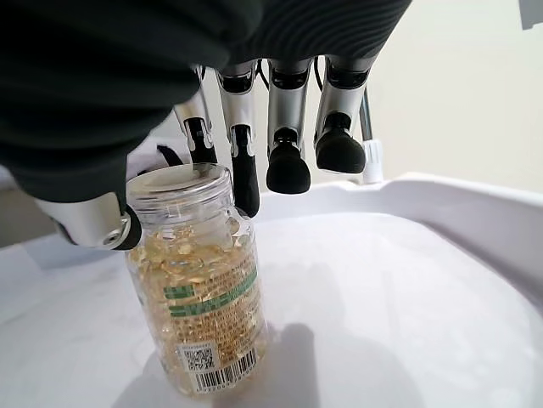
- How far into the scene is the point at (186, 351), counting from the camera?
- 3.9 inches.
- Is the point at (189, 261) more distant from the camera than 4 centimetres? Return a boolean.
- True
